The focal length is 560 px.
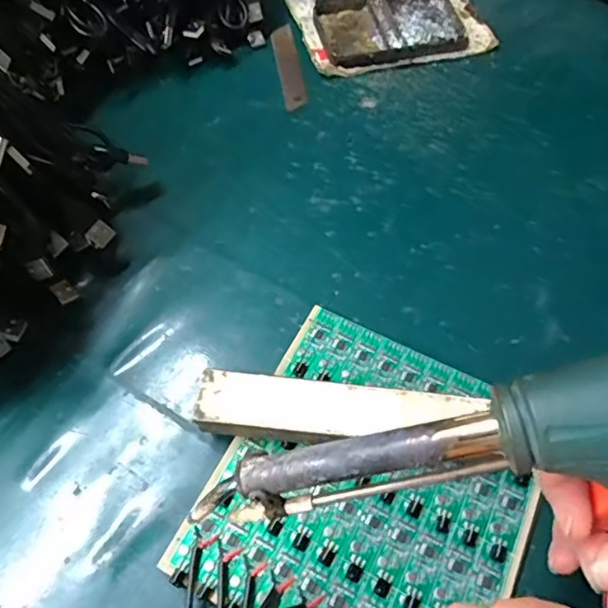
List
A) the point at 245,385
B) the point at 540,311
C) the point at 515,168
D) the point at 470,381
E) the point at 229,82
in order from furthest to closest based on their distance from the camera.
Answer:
the point at 229,82 > the point at 515,168 > the point at 540,311 > the point at 470,381 > the point at 245,385

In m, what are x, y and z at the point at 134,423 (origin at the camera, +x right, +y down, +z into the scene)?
(-0.087, 0.061, 0.289)

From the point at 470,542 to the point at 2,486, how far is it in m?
0.22

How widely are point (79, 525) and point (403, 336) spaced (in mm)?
191

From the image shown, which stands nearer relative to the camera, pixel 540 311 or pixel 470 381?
pixel 470 381

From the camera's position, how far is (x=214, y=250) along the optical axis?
13.62 inches

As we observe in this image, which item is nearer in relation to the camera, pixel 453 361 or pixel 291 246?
pixel 453 361

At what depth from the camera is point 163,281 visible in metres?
0.33

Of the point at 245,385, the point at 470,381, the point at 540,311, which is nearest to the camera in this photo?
the point at 245,385

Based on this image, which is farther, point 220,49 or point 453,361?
point 220,49

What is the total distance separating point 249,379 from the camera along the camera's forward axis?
27.3cm

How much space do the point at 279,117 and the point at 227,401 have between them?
0.23 m

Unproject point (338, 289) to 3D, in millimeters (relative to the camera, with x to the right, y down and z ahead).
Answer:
(20, -9, 335)

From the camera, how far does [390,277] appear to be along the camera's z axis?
0.34 m

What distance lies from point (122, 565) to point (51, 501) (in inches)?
1.88

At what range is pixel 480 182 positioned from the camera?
0.38 metres

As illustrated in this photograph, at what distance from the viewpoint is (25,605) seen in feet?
0.81

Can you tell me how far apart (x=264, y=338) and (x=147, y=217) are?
11.6 centimetres

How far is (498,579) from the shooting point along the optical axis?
0.25m

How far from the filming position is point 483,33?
1.493 feet

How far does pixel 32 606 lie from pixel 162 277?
0.582 feet

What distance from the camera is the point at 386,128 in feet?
1.33

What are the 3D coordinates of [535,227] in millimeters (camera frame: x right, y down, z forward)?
(150, -49, 363)
